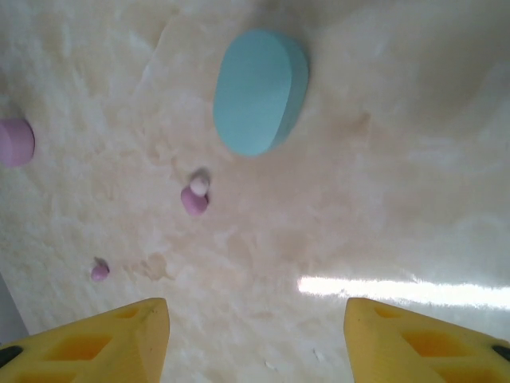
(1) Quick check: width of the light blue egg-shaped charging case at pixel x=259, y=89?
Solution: approx. 1.7 inches
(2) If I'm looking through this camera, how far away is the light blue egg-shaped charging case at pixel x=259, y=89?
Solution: approx. 5.7 inches
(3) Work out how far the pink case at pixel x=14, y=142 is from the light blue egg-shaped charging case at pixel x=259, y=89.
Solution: approx. 12.2 inches
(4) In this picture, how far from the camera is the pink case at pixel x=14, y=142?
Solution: approx. 12.7 inches
